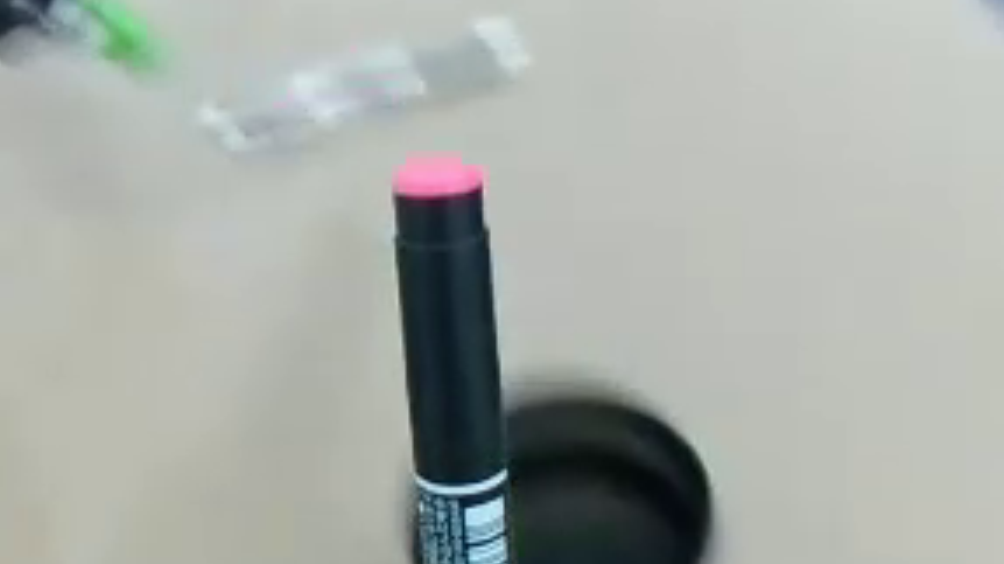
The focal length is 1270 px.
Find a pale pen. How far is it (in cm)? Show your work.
Pixel: (362, 82)
Endpoints: (207, 133), (523, 40)
Size in pixels = √((523 − 207)² + (133 − 40)²) = 329 px
Physical size ≈ 14.4 cm
Distance from the camera = focal length × physical size ÷ size in pixels = 1270 × 14.4 ÷ 329 = 55.6 cm
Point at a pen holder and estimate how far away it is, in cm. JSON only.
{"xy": [634, 548], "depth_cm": 33.9}
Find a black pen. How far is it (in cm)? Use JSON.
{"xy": [453, 429], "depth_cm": 11.8}
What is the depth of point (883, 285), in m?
0.464
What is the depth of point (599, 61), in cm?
53.2
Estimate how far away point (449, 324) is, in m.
0.115
